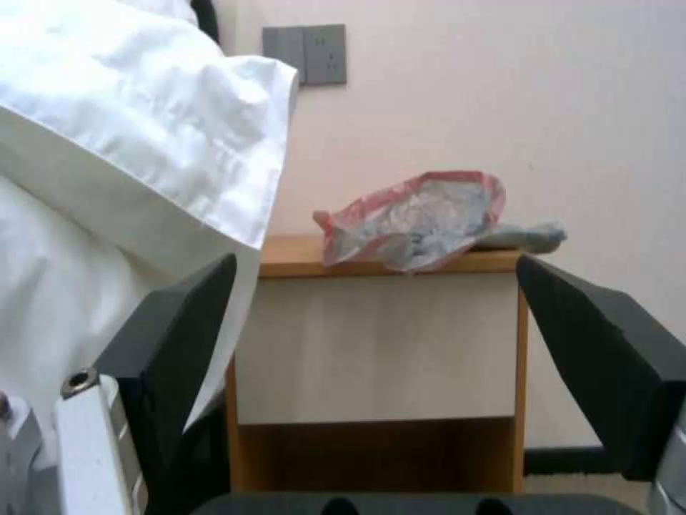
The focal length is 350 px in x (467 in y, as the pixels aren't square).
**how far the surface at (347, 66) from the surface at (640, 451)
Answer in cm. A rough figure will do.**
74 centimetres.

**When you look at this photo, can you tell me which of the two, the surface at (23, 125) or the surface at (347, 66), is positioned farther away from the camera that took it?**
The surface at (347, 66).

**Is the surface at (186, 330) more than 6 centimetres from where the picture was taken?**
Yes.

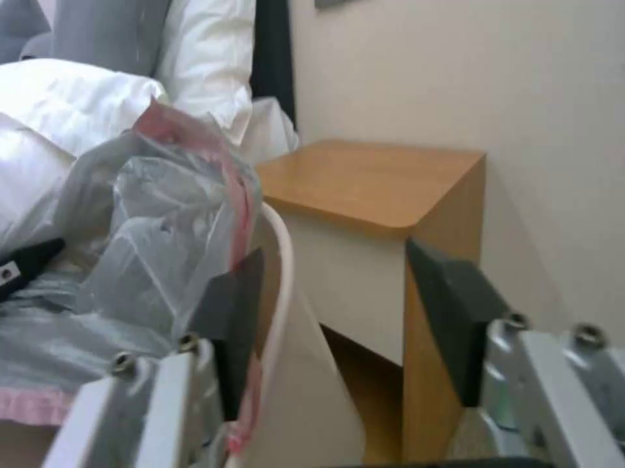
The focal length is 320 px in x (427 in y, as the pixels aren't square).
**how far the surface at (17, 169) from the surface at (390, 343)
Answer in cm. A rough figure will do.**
55 centimetres.

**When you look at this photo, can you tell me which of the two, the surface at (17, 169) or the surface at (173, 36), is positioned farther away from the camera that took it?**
The surface at (173, 36).

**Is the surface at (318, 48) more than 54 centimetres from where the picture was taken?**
Yes.

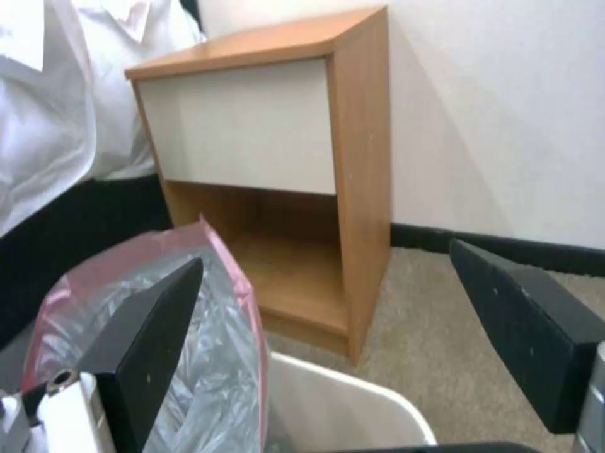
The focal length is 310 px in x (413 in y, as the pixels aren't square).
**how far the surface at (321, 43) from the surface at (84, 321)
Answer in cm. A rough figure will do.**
34 centimetres.

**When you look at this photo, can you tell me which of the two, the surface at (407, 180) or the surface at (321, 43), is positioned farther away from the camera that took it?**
The surface at (407, 180).

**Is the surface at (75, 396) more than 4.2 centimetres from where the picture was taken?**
Yes.

